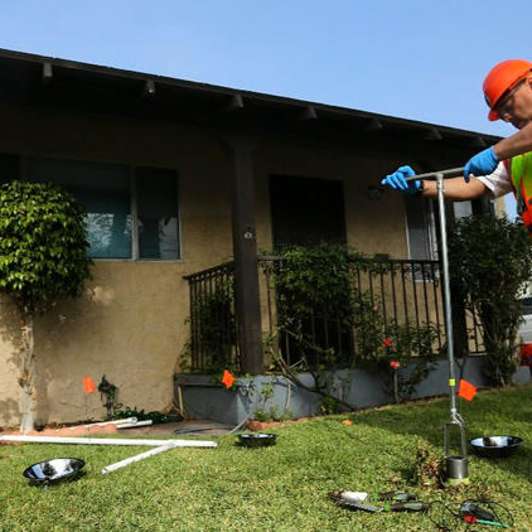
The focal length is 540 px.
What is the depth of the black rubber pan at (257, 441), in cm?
362.3
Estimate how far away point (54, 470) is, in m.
3.006
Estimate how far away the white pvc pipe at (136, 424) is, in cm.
505.1
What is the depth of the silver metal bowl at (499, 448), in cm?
301.2
